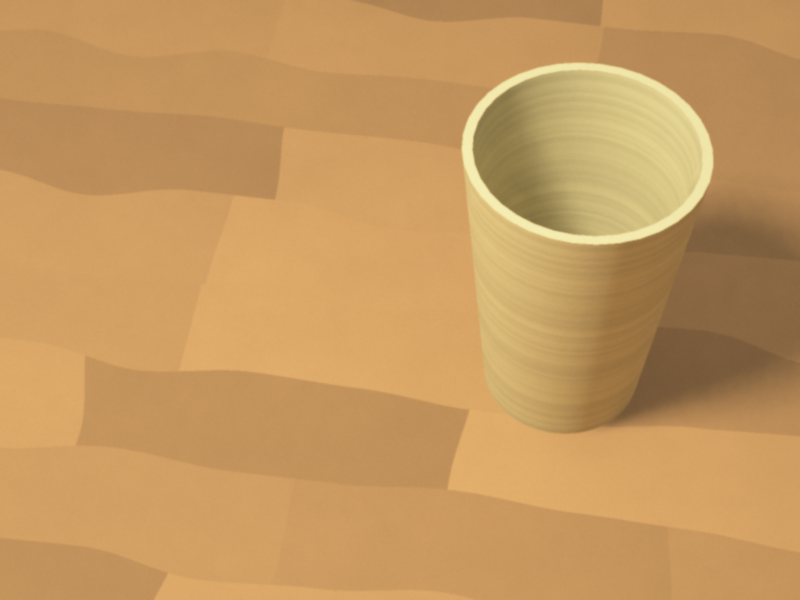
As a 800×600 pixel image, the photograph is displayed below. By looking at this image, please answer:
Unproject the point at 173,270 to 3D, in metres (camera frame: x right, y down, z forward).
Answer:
(-0.080, -0.010, 0.659)

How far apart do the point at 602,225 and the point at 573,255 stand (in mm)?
84

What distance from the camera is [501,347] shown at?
0.590m

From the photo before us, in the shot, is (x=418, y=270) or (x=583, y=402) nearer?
(x=583, y=402)

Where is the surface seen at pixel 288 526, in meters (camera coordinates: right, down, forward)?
(-0.035, 0.072, 0.592)

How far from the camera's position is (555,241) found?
1.729 ft

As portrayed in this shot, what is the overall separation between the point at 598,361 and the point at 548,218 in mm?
58

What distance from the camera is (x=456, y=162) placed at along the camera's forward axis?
69.4 cm

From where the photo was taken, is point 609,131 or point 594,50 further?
point 594,50

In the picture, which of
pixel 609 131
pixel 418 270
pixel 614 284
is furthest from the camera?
pixel 418 270

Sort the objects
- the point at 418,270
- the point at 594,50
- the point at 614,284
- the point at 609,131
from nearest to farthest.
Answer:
1. the point at 614,284
2. the point at 609,131
3. the point at 418,270
4. the point at 594,50

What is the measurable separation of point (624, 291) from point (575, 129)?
6.5 centimetres

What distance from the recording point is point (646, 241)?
53.0 cm

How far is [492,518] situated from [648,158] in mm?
124

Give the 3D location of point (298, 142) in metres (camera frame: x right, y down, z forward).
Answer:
(-0.038, -0.059, 0.700)

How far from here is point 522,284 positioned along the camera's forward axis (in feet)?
1.811

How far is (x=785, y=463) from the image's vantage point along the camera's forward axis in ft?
1.998

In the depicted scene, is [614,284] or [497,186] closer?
[614,284]

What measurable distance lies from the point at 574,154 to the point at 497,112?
0.039 metres

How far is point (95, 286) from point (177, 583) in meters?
0.126

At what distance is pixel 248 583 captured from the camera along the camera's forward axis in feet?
1.900

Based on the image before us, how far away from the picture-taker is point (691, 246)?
66.8cm

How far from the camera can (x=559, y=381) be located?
0.588m
